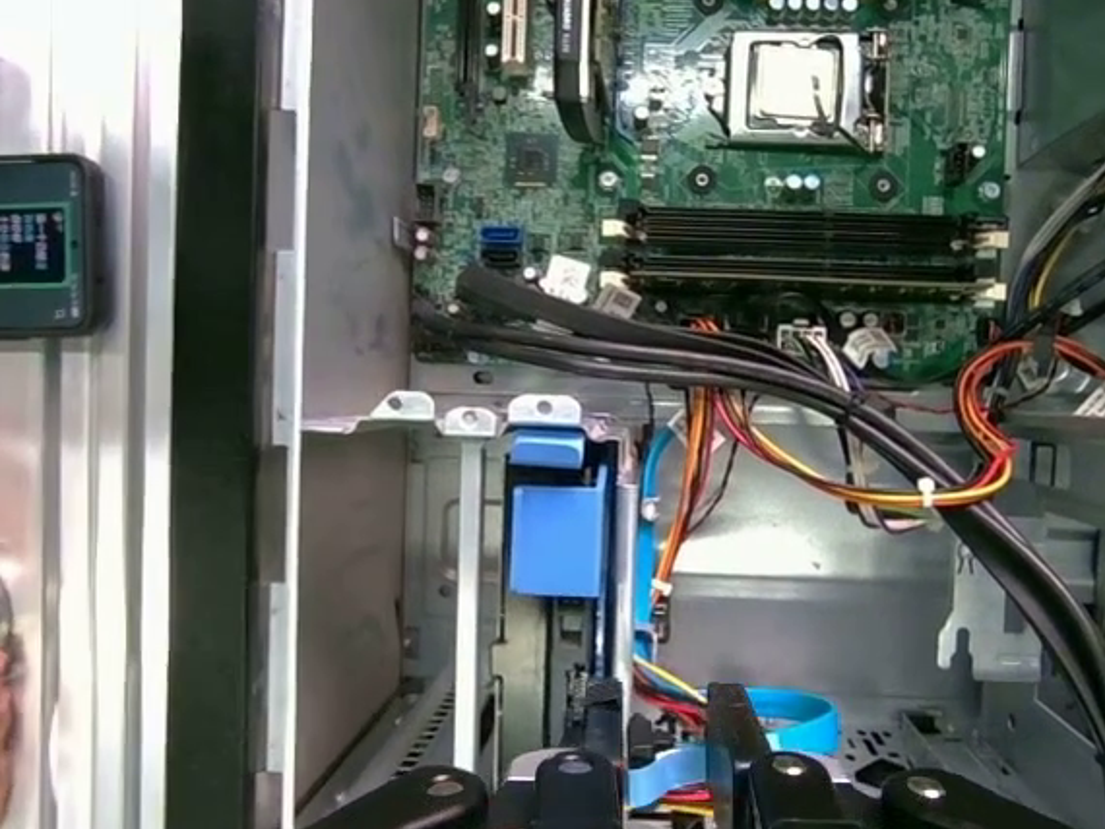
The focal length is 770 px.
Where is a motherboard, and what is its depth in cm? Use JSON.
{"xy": [747, 132], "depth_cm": 31.2}
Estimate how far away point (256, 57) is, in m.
0.167
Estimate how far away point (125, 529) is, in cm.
34.7
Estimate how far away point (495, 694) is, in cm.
19.1
